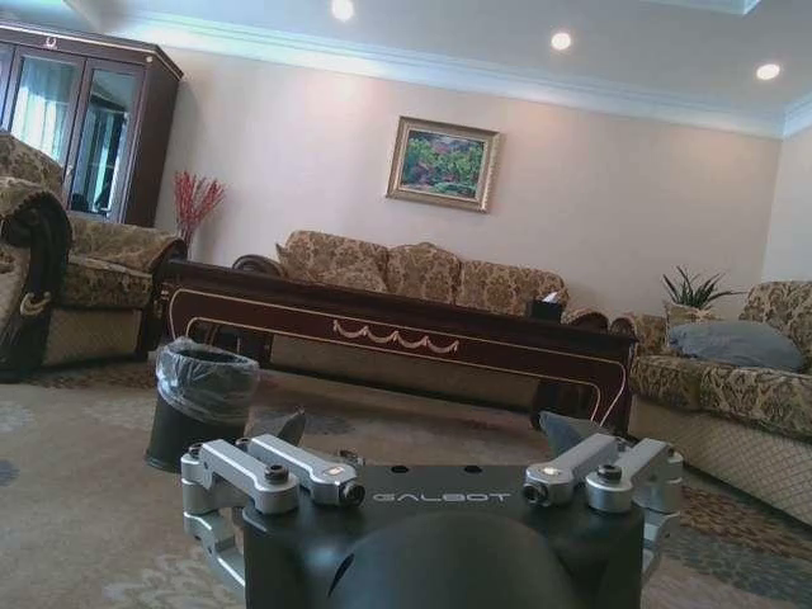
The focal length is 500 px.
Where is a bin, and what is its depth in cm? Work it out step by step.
Pixel: (197, 402)
Edges: (156, 402), (249, 412)
Size in pixels = sqrt((249 - 156)**2 + (412 - 402)**2) = 94 px
Physical size ~ 21.1 cm
Depth = focal length * physical size / size in pixels = 500 * 21.1 / 94 = 112.2 cm
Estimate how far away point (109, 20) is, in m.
4.008
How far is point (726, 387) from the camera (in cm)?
175.8
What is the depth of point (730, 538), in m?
1.295
